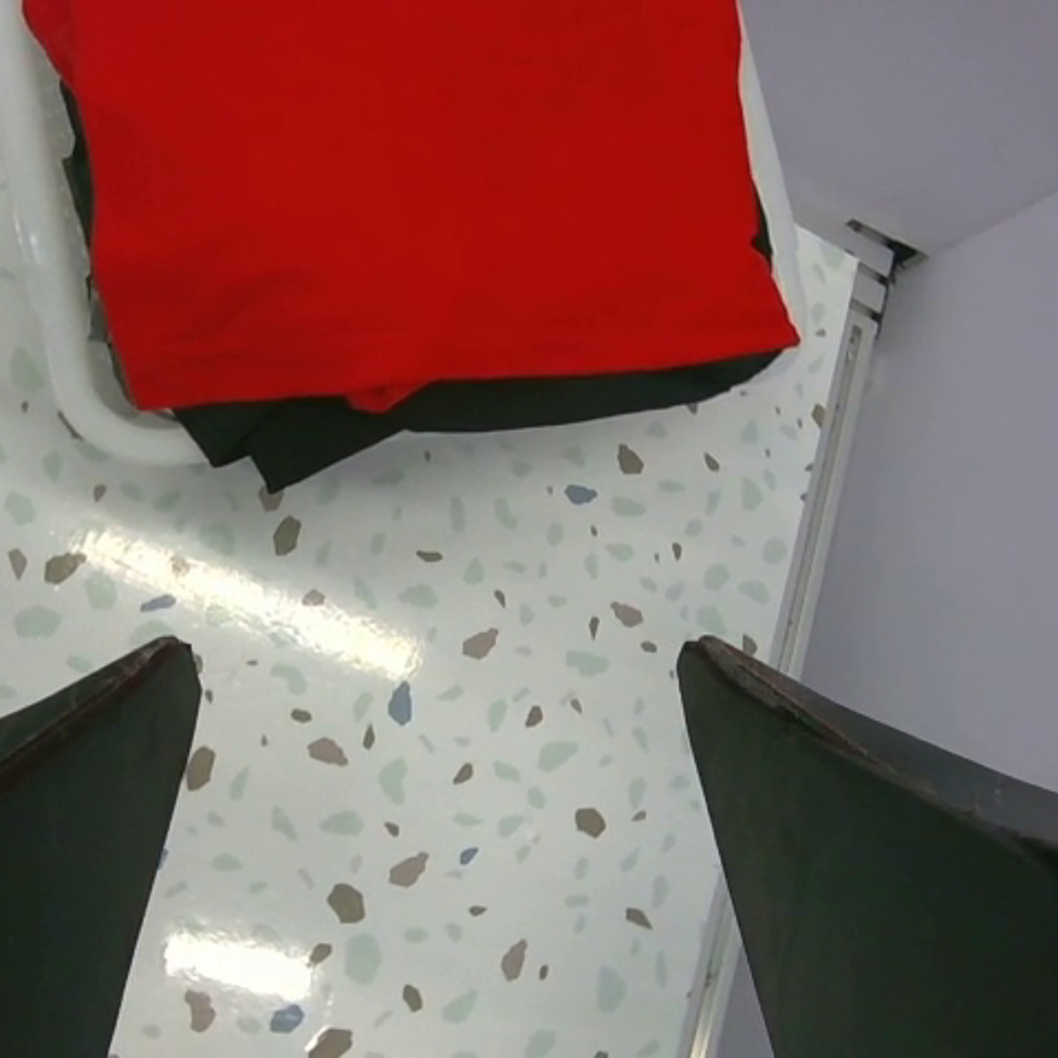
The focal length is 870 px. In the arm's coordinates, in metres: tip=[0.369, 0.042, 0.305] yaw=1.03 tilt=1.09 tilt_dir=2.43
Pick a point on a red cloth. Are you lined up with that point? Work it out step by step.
Red cloth: at (373, 199)
Spot straight below the gripper: (260, 684)
Offset right in the image ≈ 0.015 m
Offset up in the image ≈ 0.163 m
Image right, in the arm's axes = (cos(yaw), sin(yaw)) = (cos(1.03), sin(1.03)) = (0.515, 0.857)
Image up, in the arm's axes = (-sin(yaw), cos(yaw)) = (-0.857, 0.515)
Move = offset right × image right + offset up × image up = 0.015 × (0.515, 0.857) + 0.163 × (-0.857, 0.515) = (-0.132, 0.097) m
Goal = tip + move = (0.369, 0.042) + (-0.132, 0.097) = (0.237, 0.139) m
Distance to move = √((-0.132)² + 0.097²) = 0.164 m
Lined up (within 0.02 m)? 0.164 ≥ 0.02, so no
